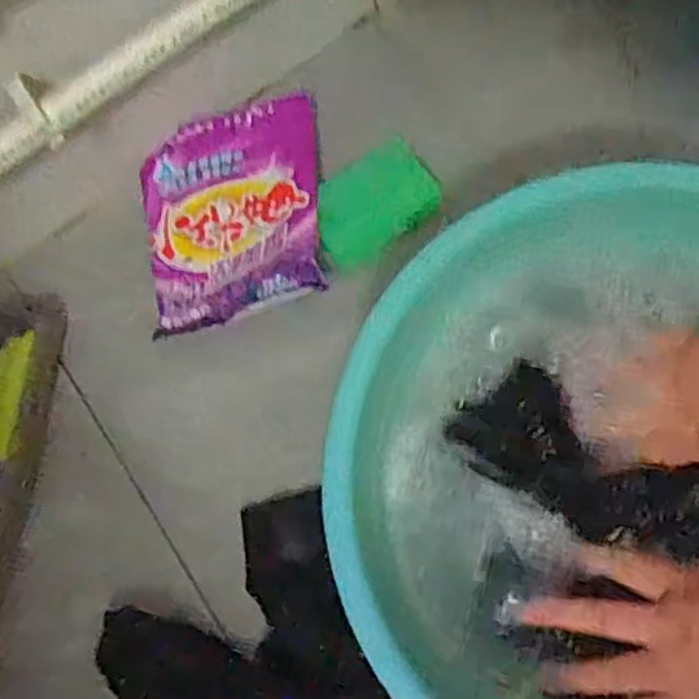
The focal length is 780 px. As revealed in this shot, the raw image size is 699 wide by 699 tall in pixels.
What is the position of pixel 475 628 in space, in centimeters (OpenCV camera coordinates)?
(8.1, 17.9, 50.1)

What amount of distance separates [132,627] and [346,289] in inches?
12.39

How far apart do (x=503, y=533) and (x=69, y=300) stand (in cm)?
40.8

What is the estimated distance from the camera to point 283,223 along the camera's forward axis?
64.0 centimetres

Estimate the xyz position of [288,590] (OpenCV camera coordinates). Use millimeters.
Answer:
(-46, 181, 589)

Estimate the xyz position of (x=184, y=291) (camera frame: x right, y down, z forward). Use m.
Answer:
(-0.136, -0.048, 0.647)

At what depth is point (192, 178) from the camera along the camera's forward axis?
684 millimetres

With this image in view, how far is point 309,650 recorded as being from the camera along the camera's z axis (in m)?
0.571

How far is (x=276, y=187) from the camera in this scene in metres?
0.658

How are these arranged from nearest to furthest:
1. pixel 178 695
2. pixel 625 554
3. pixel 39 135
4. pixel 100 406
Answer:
pixel 625 554
pixel 39 135
pixel 178 695
pixel 100 406

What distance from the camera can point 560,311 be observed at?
0.525 meters

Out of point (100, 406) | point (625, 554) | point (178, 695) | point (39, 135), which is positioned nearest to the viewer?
point (625, 554)

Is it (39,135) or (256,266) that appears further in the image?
(256,266)

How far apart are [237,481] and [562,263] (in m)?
0.301

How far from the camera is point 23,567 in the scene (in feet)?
2.010

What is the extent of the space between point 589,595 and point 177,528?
31.2 centimetres

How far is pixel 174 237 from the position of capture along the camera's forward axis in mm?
660

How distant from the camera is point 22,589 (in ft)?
2.004

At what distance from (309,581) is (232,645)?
0.241ft

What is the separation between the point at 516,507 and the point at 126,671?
320 millimetres

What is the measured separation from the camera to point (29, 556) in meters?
0.615

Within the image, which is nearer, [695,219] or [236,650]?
[695,219]

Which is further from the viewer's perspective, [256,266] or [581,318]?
[256,266]
